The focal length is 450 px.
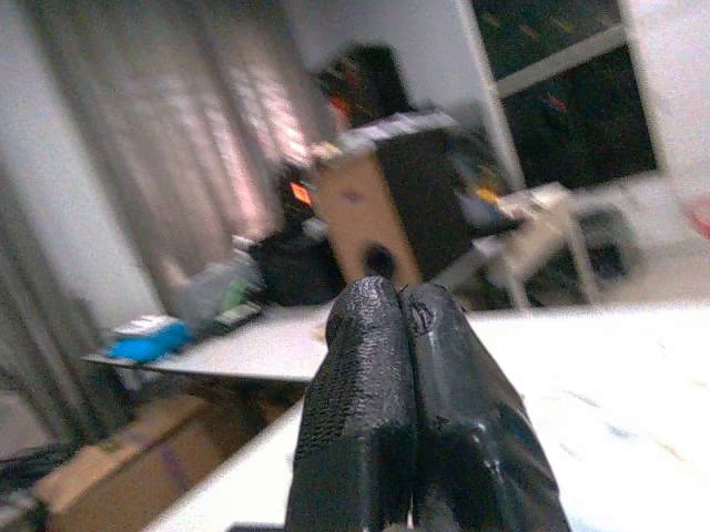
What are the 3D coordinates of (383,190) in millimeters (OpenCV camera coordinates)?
(57, -168, 917)

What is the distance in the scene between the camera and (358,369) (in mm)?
64

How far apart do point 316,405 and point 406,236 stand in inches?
34.29

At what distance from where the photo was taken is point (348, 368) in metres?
0.065

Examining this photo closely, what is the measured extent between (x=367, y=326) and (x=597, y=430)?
0.401 m

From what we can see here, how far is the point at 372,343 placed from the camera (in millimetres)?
69

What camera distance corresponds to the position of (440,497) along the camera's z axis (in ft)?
0.198

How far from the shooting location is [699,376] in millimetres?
404

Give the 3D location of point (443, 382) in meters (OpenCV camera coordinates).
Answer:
(0.012, 0.016, 0.063)

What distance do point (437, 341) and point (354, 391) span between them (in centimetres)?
1.7

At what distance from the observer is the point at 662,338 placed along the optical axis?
1.679ft

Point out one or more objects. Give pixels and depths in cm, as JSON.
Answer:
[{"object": "speaker box", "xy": [406, 210], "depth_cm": 93.2}]

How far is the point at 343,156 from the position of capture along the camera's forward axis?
3.126ft

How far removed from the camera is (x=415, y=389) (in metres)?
0.066

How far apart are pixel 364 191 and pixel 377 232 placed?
92 mm
